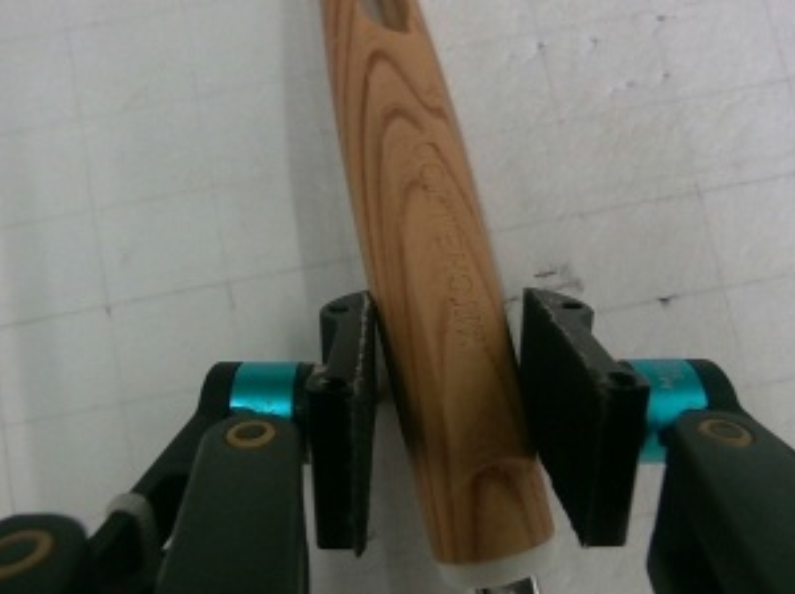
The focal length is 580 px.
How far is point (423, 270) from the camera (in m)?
0.090
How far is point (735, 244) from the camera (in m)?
0.111
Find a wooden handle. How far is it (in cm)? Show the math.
Pixel: (421, 225)
Endpoints: (370, 289), (491, 261)
Apparent size = √((491 - 370)² + (289 - 261)²) = 124 px
Real size ≈ 1.9 cm
Depth = focal length × real size / apparent size = 580 × 1.9 / 124 = 8.9 cm
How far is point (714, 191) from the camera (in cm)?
11.2
